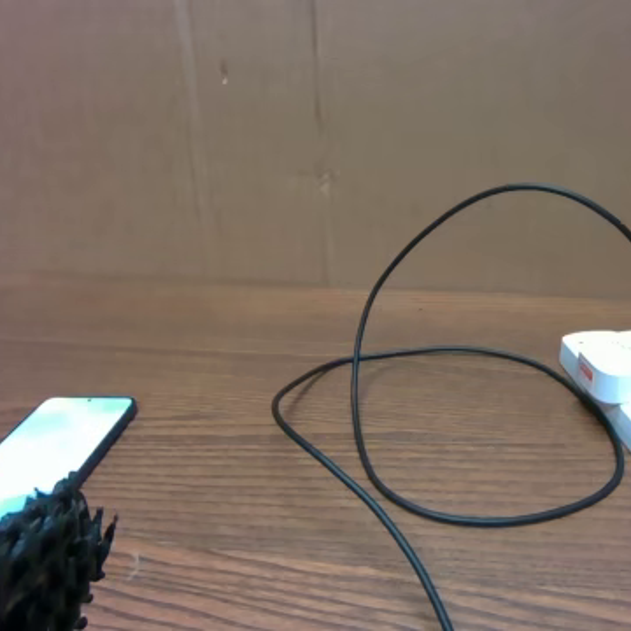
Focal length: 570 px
Along the tool axis, the phone sits beyond the tool tip by 0.24 m.
From the hand's current position, the phone is to the left.
